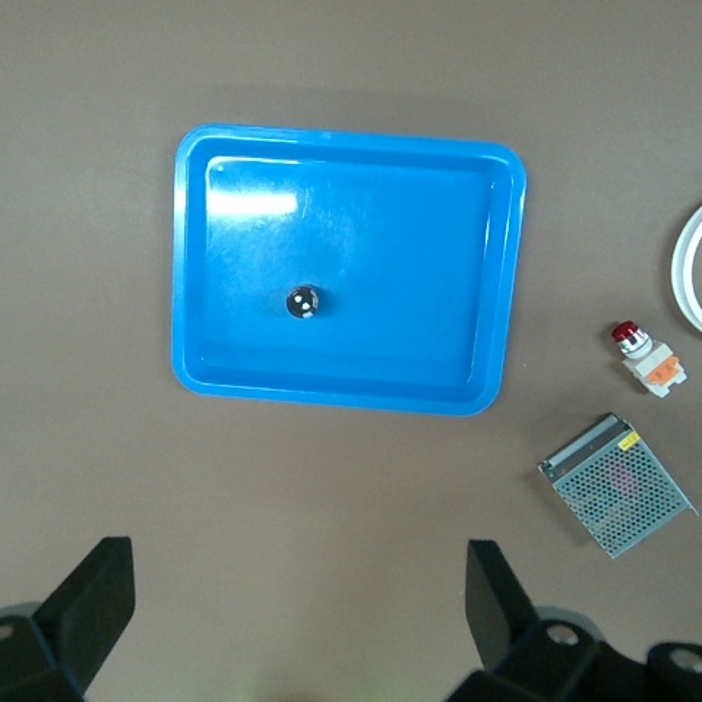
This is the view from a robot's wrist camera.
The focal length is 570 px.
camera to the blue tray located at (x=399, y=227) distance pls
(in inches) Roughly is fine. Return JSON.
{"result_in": 22}
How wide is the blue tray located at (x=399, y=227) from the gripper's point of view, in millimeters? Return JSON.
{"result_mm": 329}
